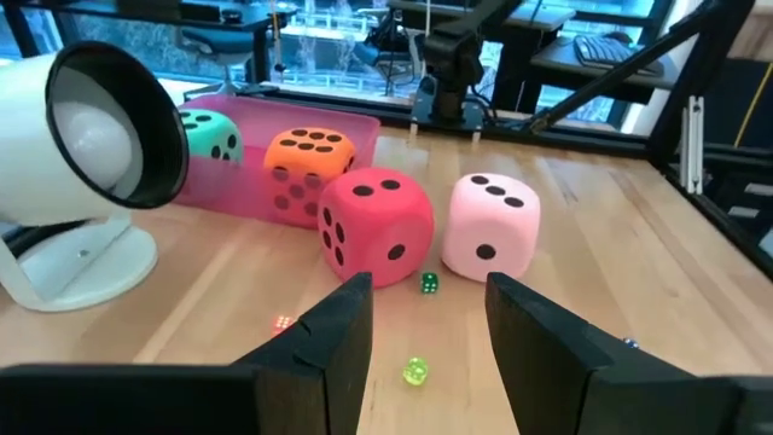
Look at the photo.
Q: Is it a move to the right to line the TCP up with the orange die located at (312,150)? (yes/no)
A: No.
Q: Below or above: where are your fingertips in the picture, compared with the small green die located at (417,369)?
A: Above.
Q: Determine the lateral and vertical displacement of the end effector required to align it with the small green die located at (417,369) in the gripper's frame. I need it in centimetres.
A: 0.9 cm right and 14.2 cm down.
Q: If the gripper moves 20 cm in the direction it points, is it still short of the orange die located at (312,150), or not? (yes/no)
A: Yes.
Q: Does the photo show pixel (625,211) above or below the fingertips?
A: Above.
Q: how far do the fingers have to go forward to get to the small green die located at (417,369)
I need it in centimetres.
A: Approx. 13.3 cm.
